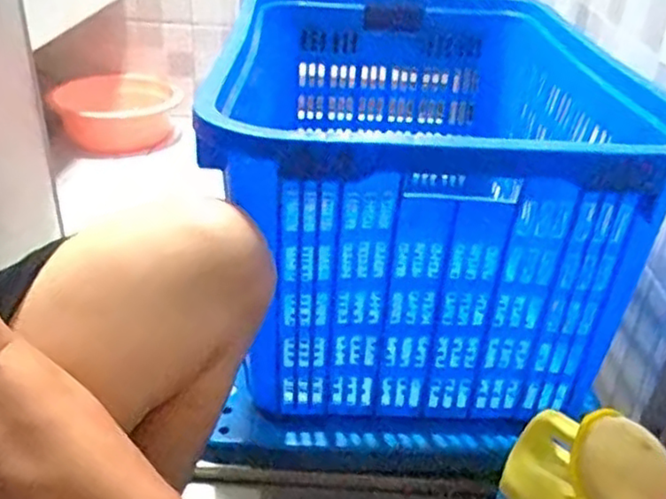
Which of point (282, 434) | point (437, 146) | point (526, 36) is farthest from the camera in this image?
point (526, 36)

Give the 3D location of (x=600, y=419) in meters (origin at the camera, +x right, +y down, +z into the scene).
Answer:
(0.241, 0.154, 0.613)

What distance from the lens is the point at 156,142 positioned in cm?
183.8

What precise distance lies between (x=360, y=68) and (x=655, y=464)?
0.79 meters

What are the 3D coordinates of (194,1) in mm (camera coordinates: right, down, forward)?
(-382, -684, 1867)

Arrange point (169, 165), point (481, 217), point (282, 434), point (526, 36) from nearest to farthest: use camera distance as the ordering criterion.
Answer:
point (481, 217)
point (282, 434)
point (526, 36)
point (169, 165)

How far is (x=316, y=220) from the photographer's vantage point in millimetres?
601

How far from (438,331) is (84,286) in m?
0.35

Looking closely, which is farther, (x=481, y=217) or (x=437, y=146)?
(x=481, y=217)

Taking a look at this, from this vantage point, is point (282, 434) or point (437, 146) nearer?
point (437, 146)

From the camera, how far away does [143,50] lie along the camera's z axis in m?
1.95

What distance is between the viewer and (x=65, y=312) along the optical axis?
495mm

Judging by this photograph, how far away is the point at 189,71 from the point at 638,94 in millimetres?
1498

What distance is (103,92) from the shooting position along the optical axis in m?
1.95

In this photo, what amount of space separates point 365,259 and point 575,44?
1.572ft

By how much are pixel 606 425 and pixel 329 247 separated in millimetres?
294

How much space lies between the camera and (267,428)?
0.73 m

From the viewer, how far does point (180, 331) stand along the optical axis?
1.731 ft

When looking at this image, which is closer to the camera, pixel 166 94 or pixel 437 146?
pixel 437 146

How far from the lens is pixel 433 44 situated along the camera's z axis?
114.4 centimetres

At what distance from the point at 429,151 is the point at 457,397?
30.8 cm

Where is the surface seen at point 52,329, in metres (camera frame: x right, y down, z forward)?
(-0.203, 0.058, 0.492)

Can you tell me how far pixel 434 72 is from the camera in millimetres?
1155
